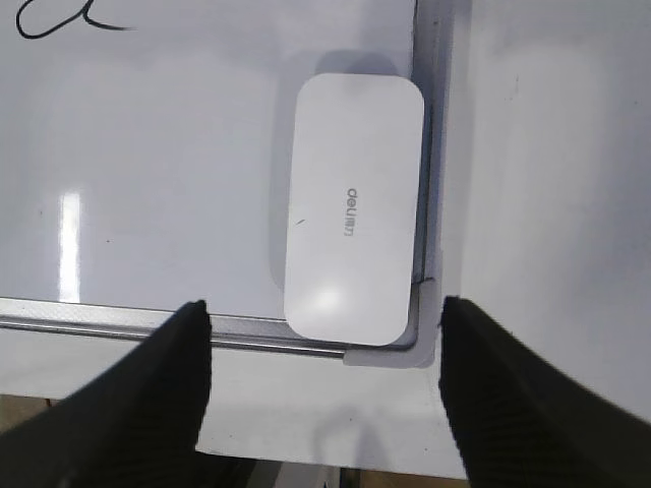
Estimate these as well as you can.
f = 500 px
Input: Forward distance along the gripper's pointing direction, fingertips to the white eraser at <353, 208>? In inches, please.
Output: 4.8 in
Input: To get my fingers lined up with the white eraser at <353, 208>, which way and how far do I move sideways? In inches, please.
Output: Right 0.7 in
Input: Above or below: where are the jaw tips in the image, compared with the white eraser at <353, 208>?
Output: Below
